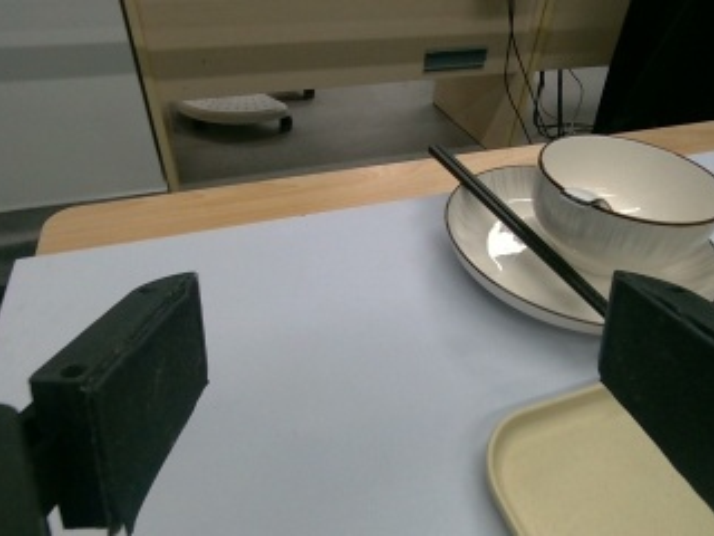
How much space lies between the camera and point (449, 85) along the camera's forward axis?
1.92 meters

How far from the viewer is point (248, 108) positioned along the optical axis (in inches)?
67.23

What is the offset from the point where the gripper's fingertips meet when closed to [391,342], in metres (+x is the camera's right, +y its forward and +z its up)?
(0.012, 0.174, -0.037)

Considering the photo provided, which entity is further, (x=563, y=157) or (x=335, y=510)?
(x=563, y=157)

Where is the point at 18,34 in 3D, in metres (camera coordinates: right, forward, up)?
(-0.726, 1.024, 0.500)

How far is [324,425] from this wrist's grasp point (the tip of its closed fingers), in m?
0.15

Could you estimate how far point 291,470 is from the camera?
0.23 metres

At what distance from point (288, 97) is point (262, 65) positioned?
78.4cm

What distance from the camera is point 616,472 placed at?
0.23 m

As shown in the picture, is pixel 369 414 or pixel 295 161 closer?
pixel 369 414

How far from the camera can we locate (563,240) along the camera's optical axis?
0.31 metres

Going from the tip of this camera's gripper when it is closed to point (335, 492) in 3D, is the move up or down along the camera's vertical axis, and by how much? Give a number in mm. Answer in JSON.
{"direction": "down", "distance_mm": 94}

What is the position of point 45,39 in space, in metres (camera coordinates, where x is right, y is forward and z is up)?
(-0.681, 1.045, 0.500)

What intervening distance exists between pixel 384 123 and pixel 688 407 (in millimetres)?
1917

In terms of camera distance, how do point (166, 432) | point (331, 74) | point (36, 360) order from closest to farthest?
1. point (166, 432)
2. point (36, 360)
3. point (331, 74)

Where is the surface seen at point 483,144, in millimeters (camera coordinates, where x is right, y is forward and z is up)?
(466, 1797, 458)

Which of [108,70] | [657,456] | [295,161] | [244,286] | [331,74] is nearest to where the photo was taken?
[657,456]

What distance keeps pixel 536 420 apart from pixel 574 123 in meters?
1.92

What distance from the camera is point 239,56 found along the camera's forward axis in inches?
48.27

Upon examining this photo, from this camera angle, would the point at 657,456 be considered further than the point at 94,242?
No

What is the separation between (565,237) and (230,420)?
8.82 inches

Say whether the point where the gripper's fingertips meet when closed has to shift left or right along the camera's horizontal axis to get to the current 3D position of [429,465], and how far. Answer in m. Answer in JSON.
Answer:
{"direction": "right", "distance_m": 0.026}

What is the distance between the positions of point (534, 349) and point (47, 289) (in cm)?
30.7

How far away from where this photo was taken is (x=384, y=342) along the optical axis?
28.8cm

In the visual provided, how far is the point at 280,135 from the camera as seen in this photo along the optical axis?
1.78m

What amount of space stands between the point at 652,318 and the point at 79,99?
52.76 inches

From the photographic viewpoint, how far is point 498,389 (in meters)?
0.27
